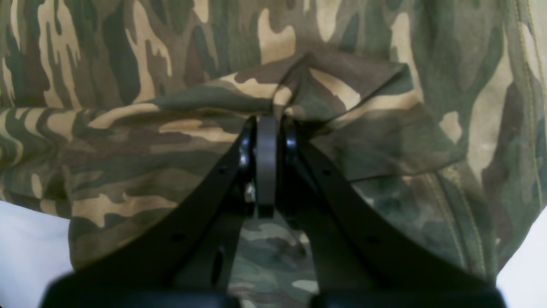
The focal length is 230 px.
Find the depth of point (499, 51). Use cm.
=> Somewhere near 10 cm.
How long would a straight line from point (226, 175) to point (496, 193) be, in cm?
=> About 13 cm apart.
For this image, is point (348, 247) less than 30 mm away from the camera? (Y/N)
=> N
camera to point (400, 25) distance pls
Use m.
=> Point (400, 25) sits about 0.11 m away.
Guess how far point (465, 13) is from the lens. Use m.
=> That's 0.10 m.
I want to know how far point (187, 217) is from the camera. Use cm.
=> 6 cm or so.
